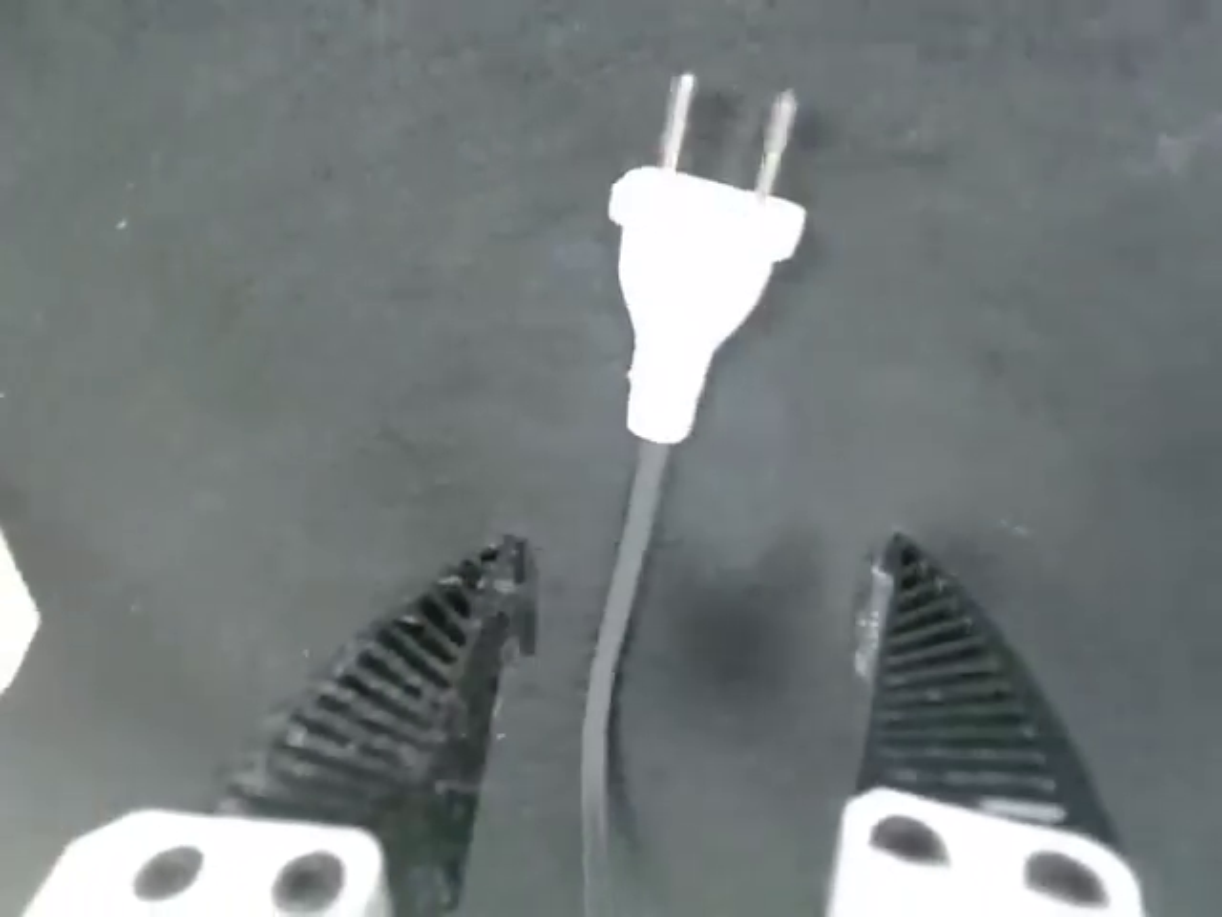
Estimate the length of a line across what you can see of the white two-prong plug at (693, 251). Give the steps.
Real span ≈ 2.6 cm
Edges: (610, 204), (762, 291)
Span in pixels = √((762 - 610)² + (291 - 204)²) = 175 px
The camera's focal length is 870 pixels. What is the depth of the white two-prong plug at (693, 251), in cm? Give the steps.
Depth = focal length × real span / span in pixels = 870 × 2.6 / 175 = 12.9 cm
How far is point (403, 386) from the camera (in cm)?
14.7
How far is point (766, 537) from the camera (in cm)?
15.1
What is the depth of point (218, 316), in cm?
14.6
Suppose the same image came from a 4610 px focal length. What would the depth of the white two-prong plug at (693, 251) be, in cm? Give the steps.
Depth = focal length × real span / span in pixels = 4610 × 2.6 / 175 = 68.5 cm
